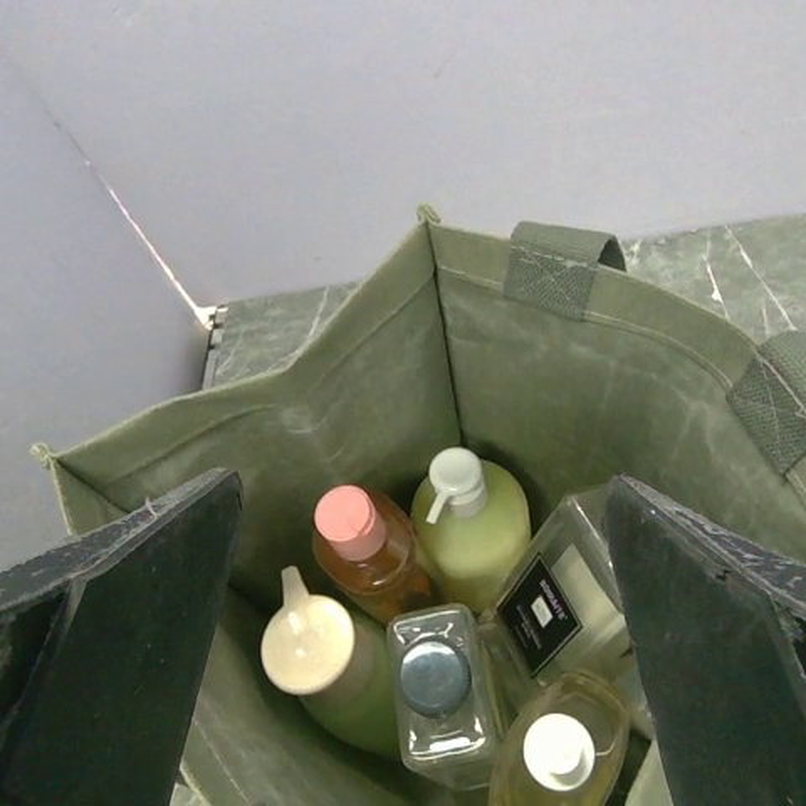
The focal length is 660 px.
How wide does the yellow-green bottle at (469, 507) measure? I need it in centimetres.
Somewhere near 7.6 cm.
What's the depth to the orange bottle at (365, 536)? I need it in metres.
That's 0.336 m.
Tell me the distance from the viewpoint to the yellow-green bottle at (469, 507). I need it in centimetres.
I'd estimate 38.9 cm.
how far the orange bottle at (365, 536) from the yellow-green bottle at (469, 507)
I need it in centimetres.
approx 7.8 cm
